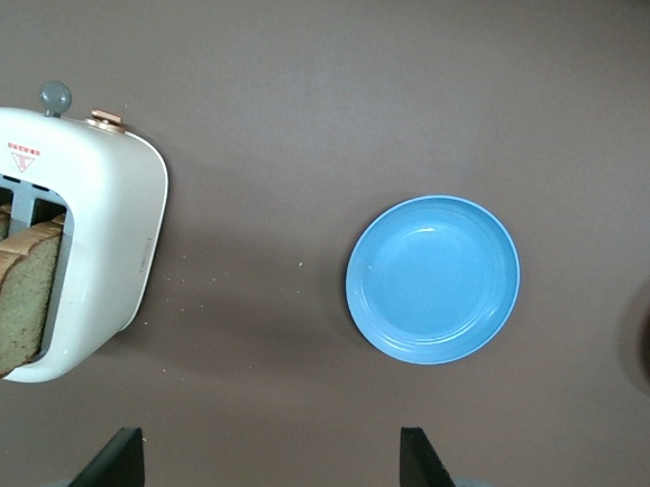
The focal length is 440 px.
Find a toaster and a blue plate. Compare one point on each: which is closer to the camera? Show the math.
Toaster: at (52, 165), depth ≈ 32.7 cm
Blue plate: at (433, 281), depth ≈ 51.6 cm
Compare the depths: 32.7 < 51.6
Answer: toaster
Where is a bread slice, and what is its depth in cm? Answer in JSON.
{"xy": [3, 309], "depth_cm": 29.4}
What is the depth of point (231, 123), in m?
0.479
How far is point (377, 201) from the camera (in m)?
0.501
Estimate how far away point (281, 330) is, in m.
0.532
